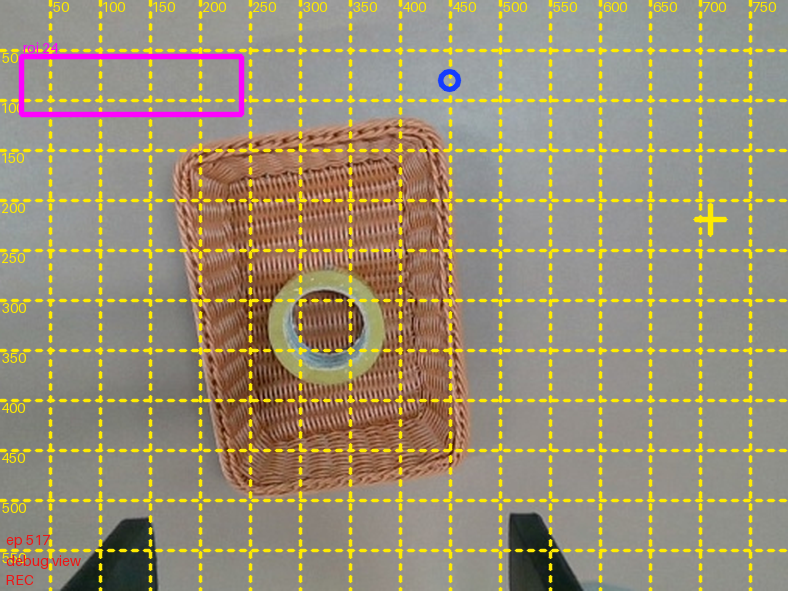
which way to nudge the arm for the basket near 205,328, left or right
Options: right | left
left

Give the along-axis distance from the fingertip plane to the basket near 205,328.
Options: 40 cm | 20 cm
40 cm

